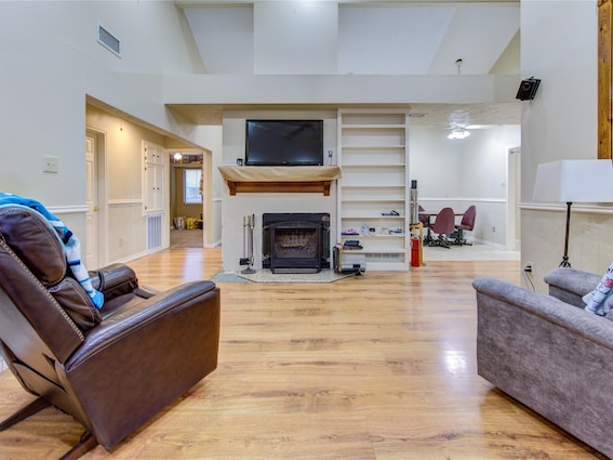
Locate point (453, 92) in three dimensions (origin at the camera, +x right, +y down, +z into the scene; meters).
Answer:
(1.99, -1.85, 4.19)

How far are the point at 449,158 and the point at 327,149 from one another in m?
5.08

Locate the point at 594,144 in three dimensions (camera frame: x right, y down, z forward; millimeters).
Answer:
(2085, -618, 2219)

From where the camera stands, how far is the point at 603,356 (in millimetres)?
1150

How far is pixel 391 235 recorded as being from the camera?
4778mm

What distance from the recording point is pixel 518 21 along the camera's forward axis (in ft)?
18.2

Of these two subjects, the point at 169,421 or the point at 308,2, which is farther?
the point at 308,2

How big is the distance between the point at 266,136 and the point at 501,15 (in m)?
4.78

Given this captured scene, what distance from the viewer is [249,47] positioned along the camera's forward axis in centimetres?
635

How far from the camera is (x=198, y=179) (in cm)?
1253

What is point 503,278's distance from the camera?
4.21 meters

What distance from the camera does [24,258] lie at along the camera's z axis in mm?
1046

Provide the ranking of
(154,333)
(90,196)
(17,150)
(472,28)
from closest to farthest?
(154,333) < (17,150) < (90,196) < (472,28)

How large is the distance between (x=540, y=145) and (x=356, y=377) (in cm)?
259

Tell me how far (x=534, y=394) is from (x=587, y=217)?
164 cm

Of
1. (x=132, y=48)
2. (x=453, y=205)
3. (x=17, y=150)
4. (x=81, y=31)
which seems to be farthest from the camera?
(x=453, y=205)

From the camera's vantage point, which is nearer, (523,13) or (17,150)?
(17,150)

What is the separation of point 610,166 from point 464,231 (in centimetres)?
643

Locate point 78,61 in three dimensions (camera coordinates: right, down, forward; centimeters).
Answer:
(-197, -146, 279)

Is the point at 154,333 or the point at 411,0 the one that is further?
the point at 411,0

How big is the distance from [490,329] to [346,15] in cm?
599

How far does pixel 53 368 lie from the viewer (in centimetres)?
120

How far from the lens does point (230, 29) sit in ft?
19.5
